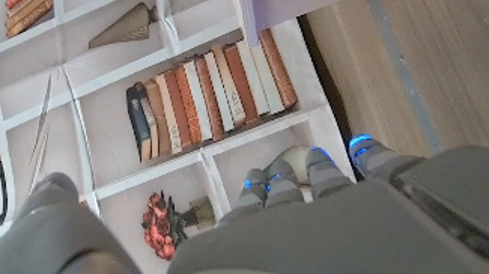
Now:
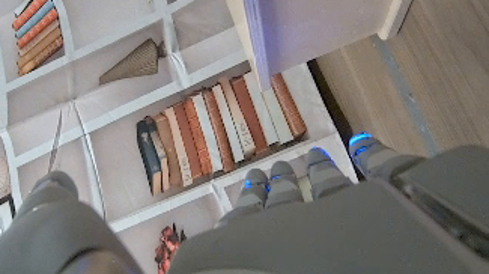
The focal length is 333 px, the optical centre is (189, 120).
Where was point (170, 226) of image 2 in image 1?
[158, 193]
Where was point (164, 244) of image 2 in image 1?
[152, 210]
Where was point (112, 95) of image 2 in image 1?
[101, 60]
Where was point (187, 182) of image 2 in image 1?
[175, 150]
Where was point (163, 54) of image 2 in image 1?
[155, 19]
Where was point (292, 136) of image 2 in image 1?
[283, 106]
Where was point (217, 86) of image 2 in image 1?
[209, 53]
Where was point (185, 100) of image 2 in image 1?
[177, 67]
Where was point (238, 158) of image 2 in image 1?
[228, 128]
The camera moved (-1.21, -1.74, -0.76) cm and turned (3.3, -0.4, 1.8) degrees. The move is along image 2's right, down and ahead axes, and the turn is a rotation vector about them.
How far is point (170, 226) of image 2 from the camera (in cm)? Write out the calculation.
Same point in image 1: (158, 193)
Lens distortion: small, but non-square pixels can throw off triangulation
Estimated depth ≈ 51.9 cm
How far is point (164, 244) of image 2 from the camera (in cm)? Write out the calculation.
Same point in image 1: (152, 210)
Lens distortion: small, but non-square pixels can throw off triangulation
Estimated depth ≈ 51.8 cm
